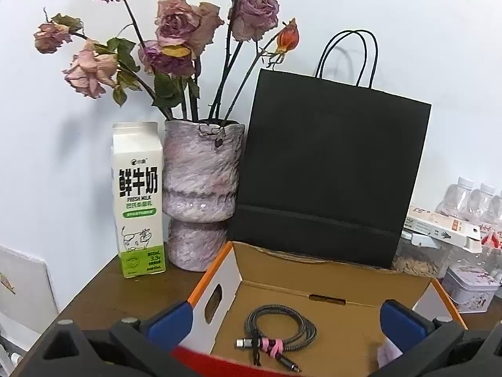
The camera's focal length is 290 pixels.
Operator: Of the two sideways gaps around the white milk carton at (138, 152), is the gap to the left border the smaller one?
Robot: yes
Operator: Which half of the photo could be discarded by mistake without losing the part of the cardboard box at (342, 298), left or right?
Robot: left
